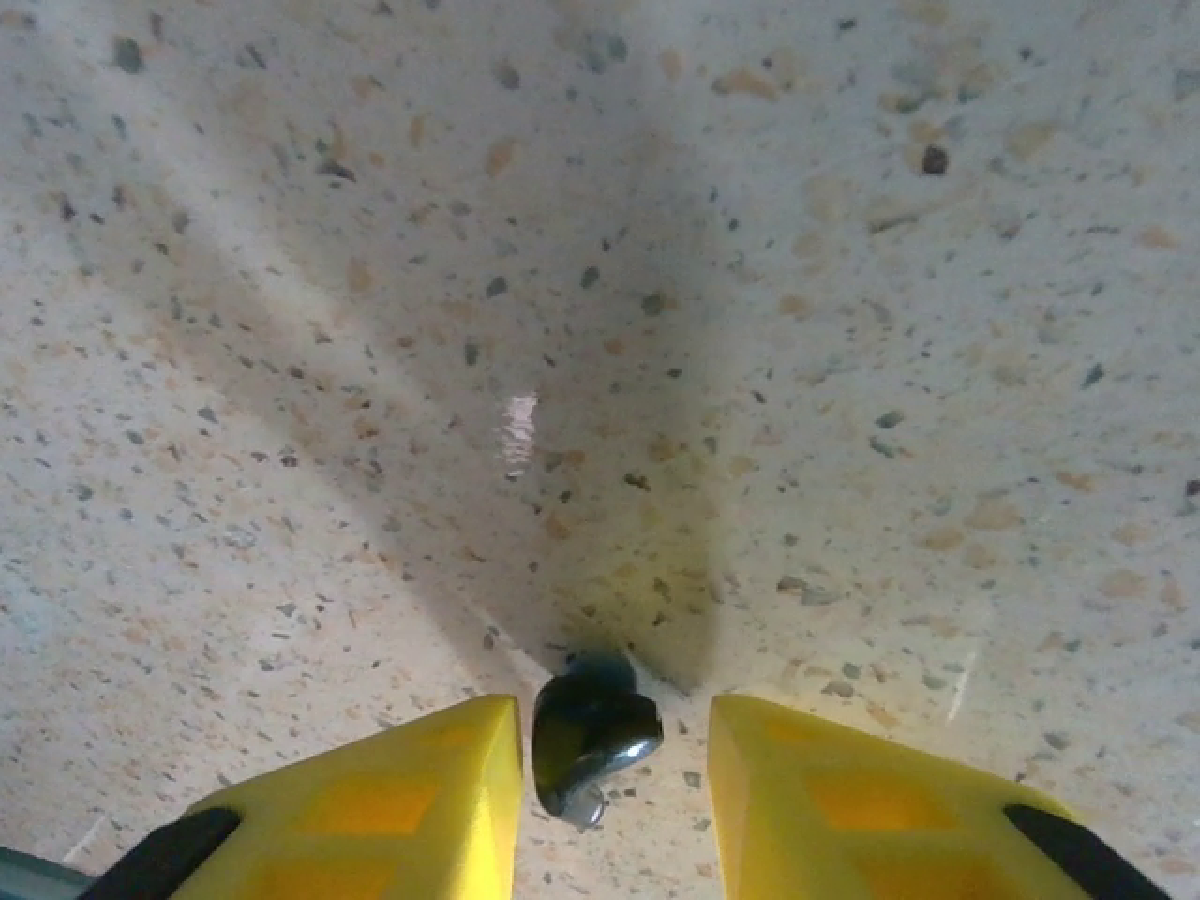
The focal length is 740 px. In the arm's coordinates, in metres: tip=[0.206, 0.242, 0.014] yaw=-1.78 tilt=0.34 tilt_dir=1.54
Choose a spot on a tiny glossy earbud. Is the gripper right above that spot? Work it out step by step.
Tiny glossy earbud: at (591, 728)
Going straight down, the gripper lands at: (613, 730)
Error right in the image ≈ -0.002 m
Error up in the image ≈ 0.004 m
Image right, in the arm's axes = (cos(yaw), sin(yaw)) = (cos(-1.78), sin(-1.78)) = (-0.208, -0.978)
Image up, in the arm's axes = (-sin(yaw), cos(yaw)) = (0.978, -0.208)
Move = error right × image right + error up × image up = -0.002 × (-0.208, -0.978) + 0.004 × (0.978, -0.208) = (0.004, 0.001) m
Goal = tip + move = (0.206, 0.242) + (0.004, 0.001) = (0.210, 0.243) m
Distance to move = √(0.004² + 0.001²) = 0.004 m
Lined up (within 0.02 m)? 0.004 < 0.02, so yes
